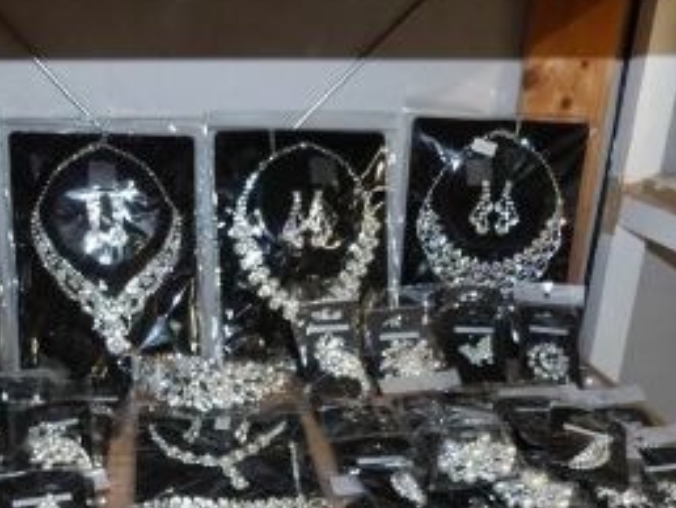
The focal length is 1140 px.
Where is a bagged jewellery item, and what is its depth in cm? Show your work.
Position in the image: (103, 247)
Opposite edges: (100, 134), (111, 378)
Apparent span = sqrt((111 - 100)**2 + (378 - 134)**2) = 244 px
Real span ~ 22.0 cm
Depth = focal length * real span / apparent span = 1140 * 22.0 / 244 = 102.8 cm
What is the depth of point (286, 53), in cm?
102.1
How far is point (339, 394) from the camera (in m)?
1.042
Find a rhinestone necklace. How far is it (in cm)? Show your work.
Position in the image: (98, 291)
Opposite edges: (93, 145), (121, 354)
Apparent span = sqrt((121 - 93)**2 + (354 - 145)**2) = 211 px
Real span ~ 19.3 cm
Depth = focal length * real span / apparent span = 1140 * 19.3 / 211 = 104.3 cm
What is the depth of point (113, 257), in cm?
103.2
